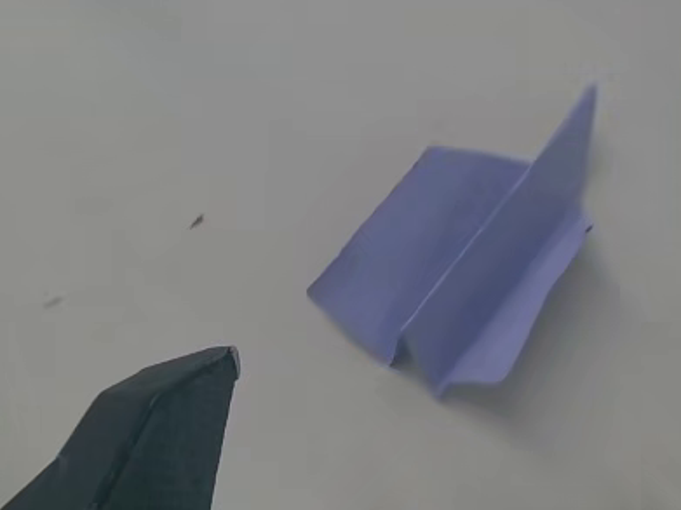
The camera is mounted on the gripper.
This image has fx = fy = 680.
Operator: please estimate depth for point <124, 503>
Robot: I'd say 6.7 centimetres.
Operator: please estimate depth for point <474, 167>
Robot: I'd say 25.2 centimetres.
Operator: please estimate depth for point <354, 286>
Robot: I'd say 23.6 centimetres.
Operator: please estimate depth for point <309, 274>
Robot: I'd say 24.1 centimetres.
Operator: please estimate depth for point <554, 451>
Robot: I'd say 18.3 centimetres.
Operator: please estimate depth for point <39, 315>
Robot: I'd say 25.0 centimetres.
